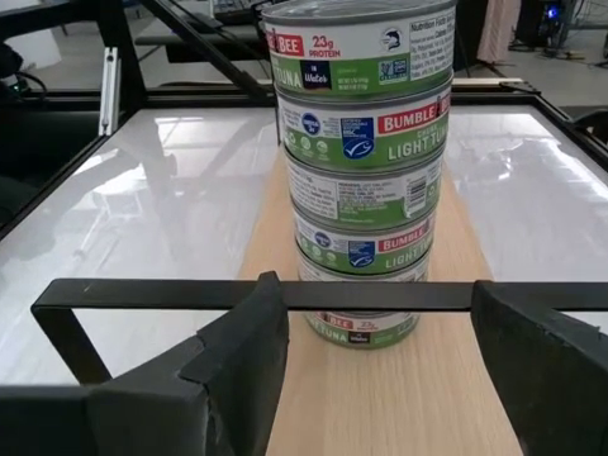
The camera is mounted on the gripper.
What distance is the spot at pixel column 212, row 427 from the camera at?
about 0.064 m
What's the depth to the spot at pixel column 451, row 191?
about 0.409 m
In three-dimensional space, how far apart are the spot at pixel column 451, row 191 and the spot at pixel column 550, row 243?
about 0.117 m
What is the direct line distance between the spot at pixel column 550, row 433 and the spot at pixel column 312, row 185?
about 0.149 m
